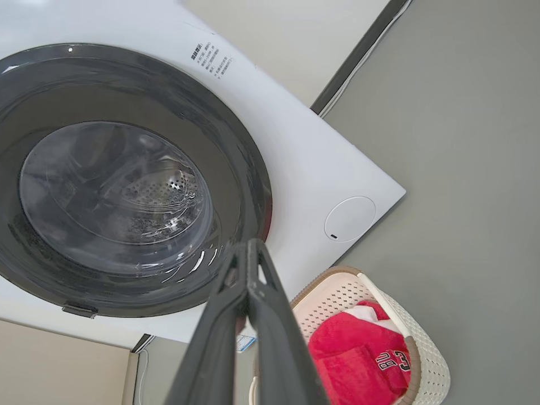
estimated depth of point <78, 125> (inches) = 13.6
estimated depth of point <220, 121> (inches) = 13.7
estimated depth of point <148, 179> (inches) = 17.5
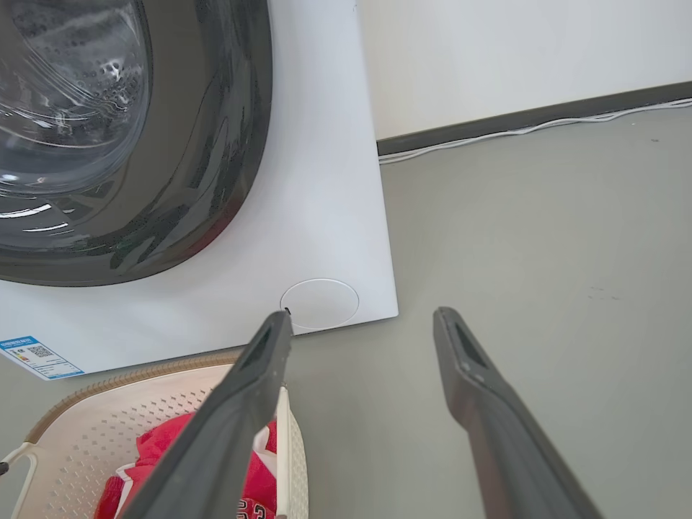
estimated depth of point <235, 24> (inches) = 8.5
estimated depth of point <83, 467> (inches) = 15.4
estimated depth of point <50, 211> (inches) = 12.8
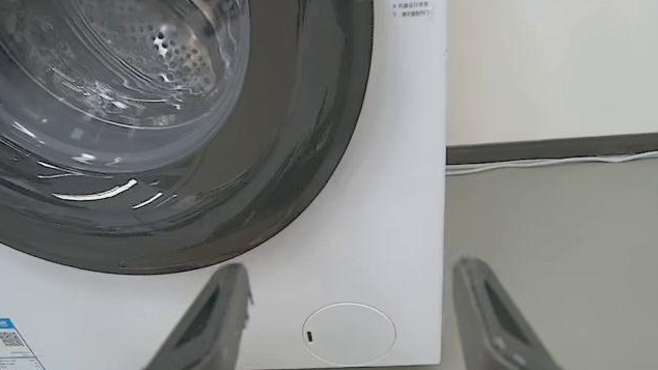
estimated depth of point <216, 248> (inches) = 18.4
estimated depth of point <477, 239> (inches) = 31.4
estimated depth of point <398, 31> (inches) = 15.4
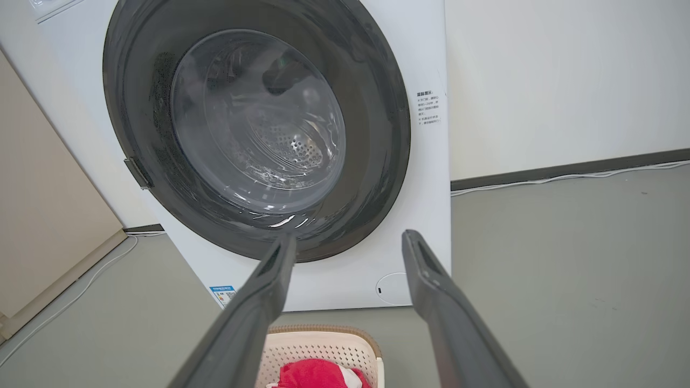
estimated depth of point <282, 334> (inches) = 19.4
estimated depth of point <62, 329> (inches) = 34.0
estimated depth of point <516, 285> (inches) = 23.0
